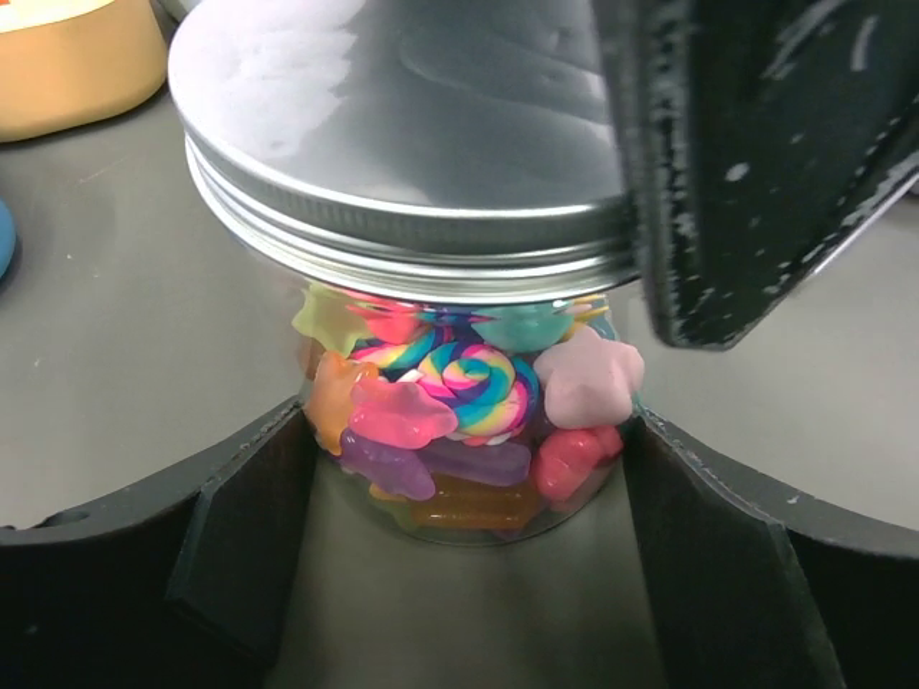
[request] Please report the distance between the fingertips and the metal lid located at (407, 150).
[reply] 94 mm.
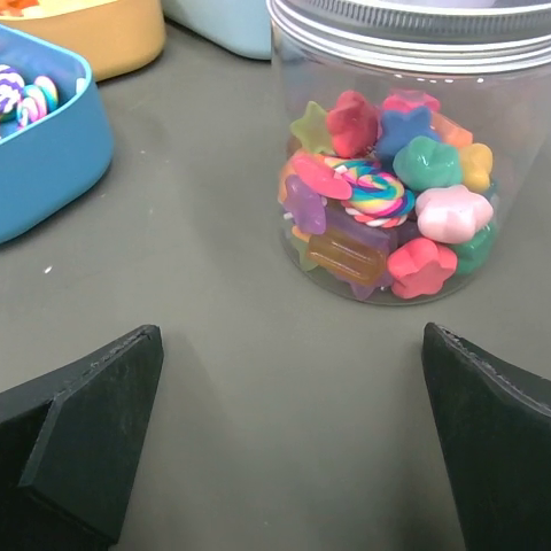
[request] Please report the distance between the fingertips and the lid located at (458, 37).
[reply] 96 mm.
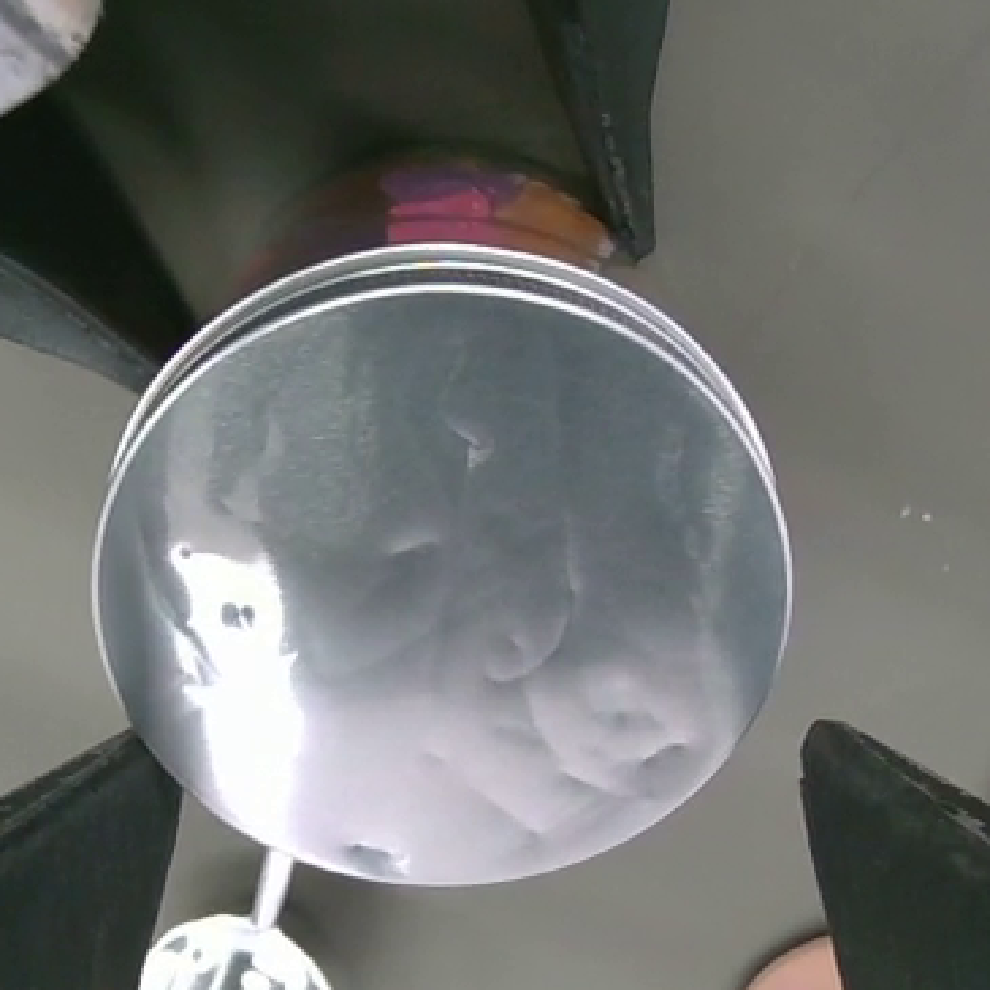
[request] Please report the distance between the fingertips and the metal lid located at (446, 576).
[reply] 38 mm.
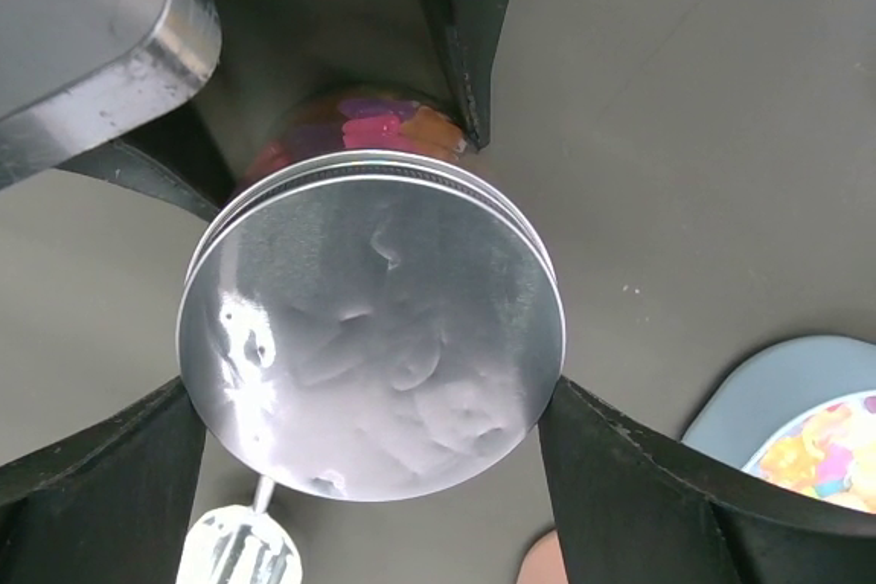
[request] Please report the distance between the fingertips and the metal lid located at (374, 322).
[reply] 35 mm.
